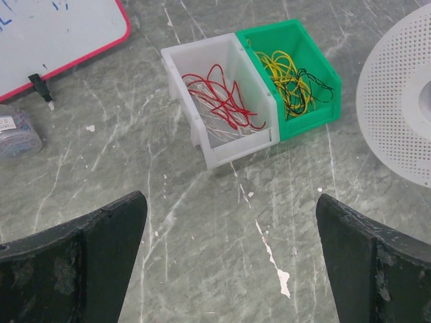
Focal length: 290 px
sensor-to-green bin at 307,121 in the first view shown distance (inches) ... 17.7
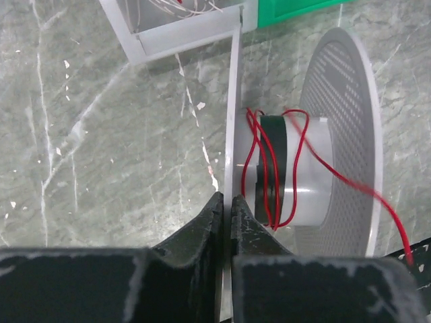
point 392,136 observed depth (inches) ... 13.5
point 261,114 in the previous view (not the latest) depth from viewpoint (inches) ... 17.7
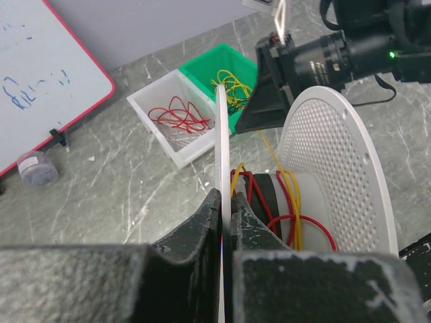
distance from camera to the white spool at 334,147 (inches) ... 6.2
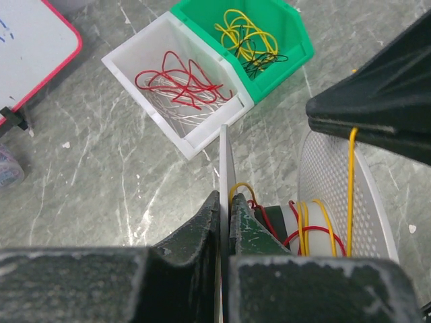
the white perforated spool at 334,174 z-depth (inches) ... 6.5
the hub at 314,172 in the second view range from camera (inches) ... 6.4
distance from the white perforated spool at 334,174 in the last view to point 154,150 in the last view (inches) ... 12.6
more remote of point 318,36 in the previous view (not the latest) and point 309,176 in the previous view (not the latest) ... point 318,36 in the previous view (not the latest)
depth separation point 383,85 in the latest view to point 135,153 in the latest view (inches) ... 12.8
